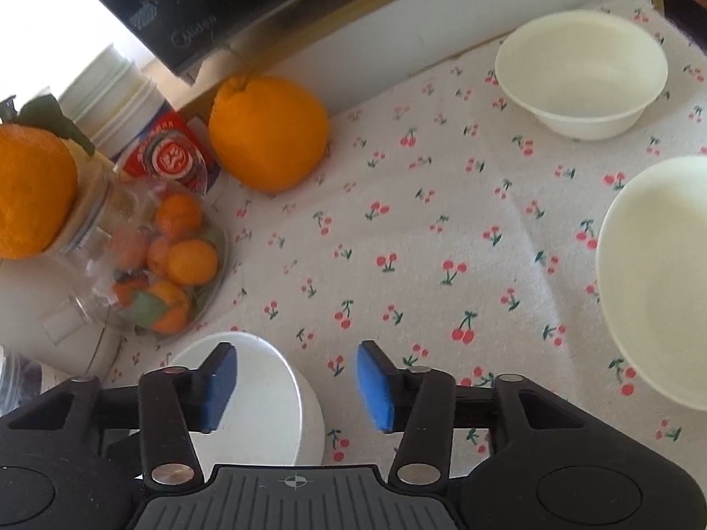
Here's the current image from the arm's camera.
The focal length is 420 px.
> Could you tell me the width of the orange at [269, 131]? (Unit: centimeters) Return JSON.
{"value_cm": 9.4}
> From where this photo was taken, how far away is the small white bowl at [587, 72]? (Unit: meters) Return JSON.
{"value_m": 0.225}
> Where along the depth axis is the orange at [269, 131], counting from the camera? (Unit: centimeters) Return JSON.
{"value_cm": 29.7}
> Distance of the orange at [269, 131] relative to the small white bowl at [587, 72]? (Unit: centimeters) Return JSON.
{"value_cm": 24.1}
